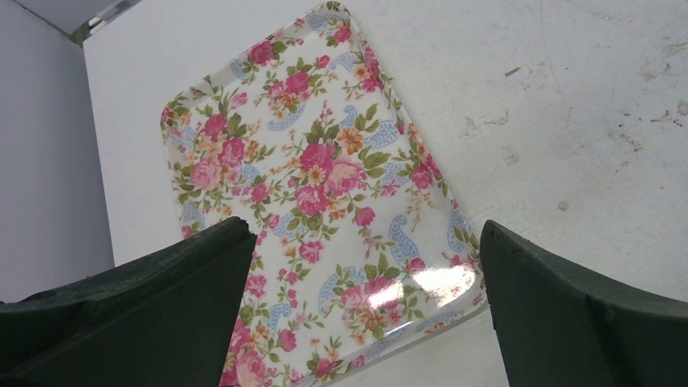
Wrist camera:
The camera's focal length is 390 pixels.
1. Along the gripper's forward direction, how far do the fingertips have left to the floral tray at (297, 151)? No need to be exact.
Around 15 centimeters forward.
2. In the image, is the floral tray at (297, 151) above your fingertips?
Yes.
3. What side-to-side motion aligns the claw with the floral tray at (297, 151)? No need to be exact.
6 centimeters left.
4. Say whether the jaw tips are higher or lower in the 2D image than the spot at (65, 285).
In the 2D image, the jaw tips appear higher than the spot at (65, 285).
